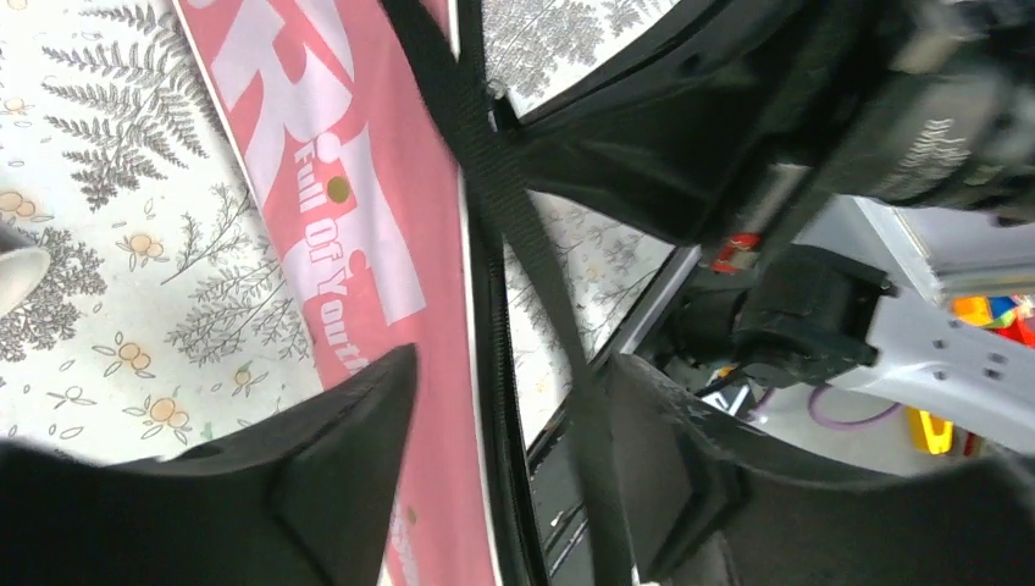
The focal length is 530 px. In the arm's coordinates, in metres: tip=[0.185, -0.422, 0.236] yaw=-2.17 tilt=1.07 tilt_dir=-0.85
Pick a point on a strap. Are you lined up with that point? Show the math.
Strap: at (450, 86)
Going straight down, the gripper lands at: (380, 368)
Gap right in the picture: about -0.017 m, ignoring height (the point only appears right of the landing spot because of the viewpoint)
Gap up in the picture: about 0.087 m
Picture right, in the arm's axes = (cos(yaw), sin(yaw)) = (cos(-2.17), sin(-2.17)) = (-0.564, -0.826)
Picture up, in the arm's axes = (-sin(yaw), cos(yaw)) = (0.826, -0.564)
Move = gap right * picture right + gap up * picture up = -0.017 * (-0.564, -0.826) + 0.087 * (0.826, -0.564) = (0.081, -0.035) m
Goal = tip + move = (0.185, -0.422) + (0.081, -0.035) = (0.266, -0.457) m
Length of the move = sqrt(0.081^2 + (-0.035)^2) = 0.088 m
Lined up (within 0.02 m)? 0.088 >= 0.02, so no
